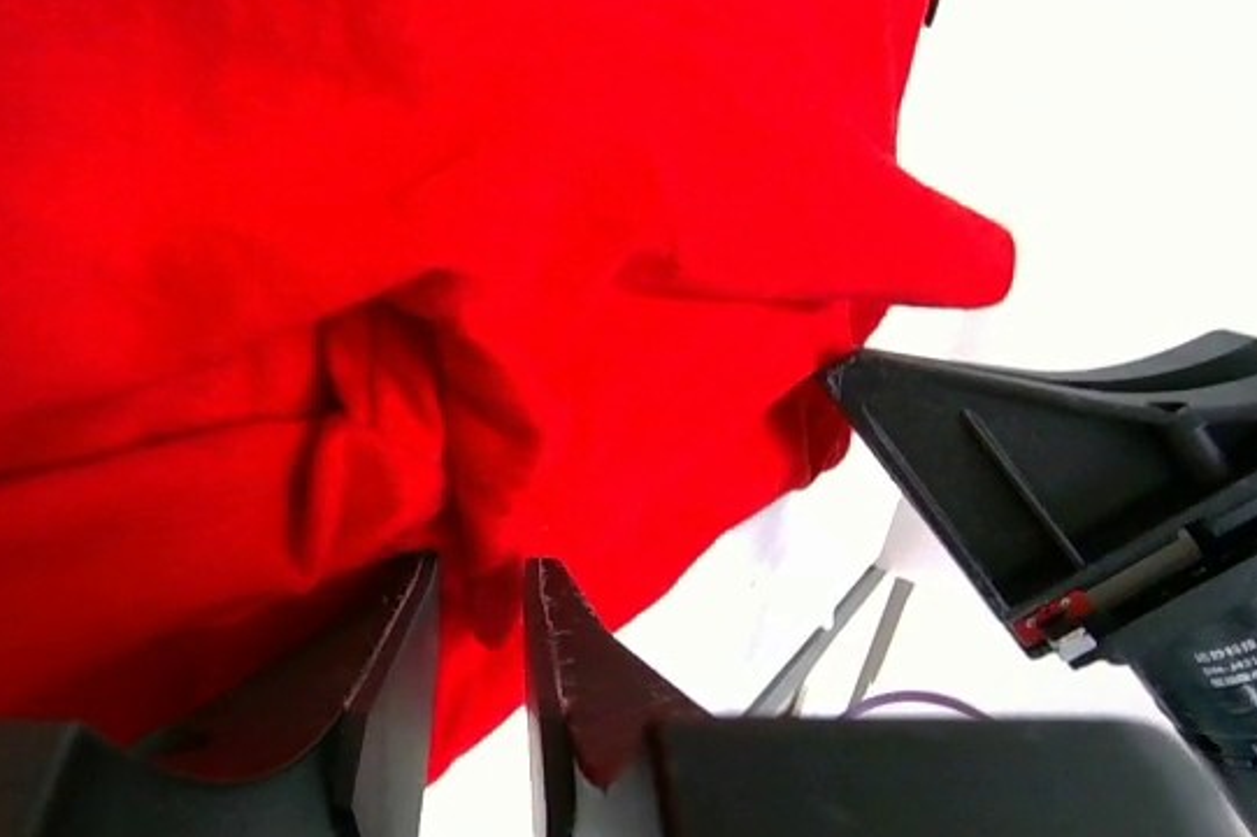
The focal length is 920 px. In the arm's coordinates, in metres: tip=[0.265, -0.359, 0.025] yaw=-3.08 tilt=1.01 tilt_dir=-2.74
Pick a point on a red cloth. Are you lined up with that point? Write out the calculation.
Red cloth: pixel (254, 254)
Going straight down, the gripper lands at: (471, 572)
Error right in the picture ≈ -0.030 m
Error up in the picture ≈ 0.063 m
Picture right, in the arm's axes = (cos(yaw), sin(yaw)) = (cos(-3.08), sin(-3.08)) = (-0.998, -0.062)
Picture up, in the arm's axes = (-sin(yaw), cos(yaw)) = (0.062, -0.998)
Move = error right × picture right + error up × picture up = -0.030 × (-0.998, -0.062) + 0.063 × (0.062, -0.998) = (0.034, -0.061) m
Target = tip + move = (0.265, -0.359) + (0.034, -0.061) = (0.299, -0.420) m
Distance to move = √(0.034² + (-0.061)²) = 0.070 m
Lined up (within 0.02 m)? 0.070 ≥ 0.02, so no
